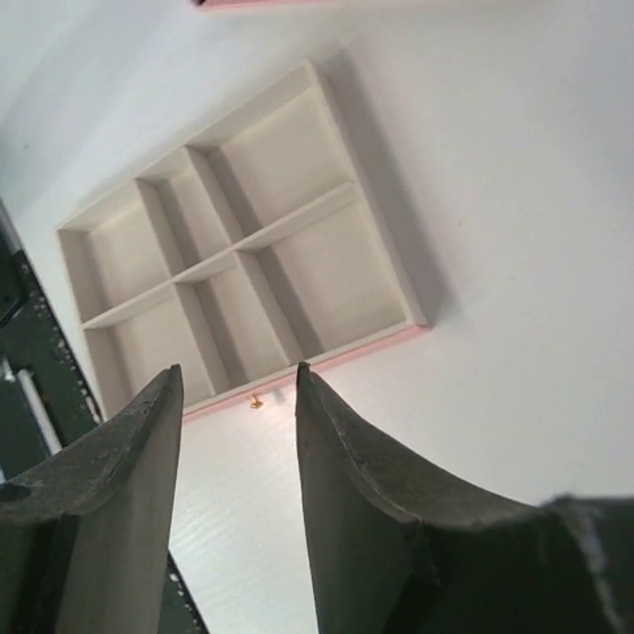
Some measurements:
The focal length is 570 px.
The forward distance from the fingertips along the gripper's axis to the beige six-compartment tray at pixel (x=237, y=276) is 0.17 m.
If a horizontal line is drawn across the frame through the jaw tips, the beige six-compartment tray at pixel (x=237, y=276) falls above it.
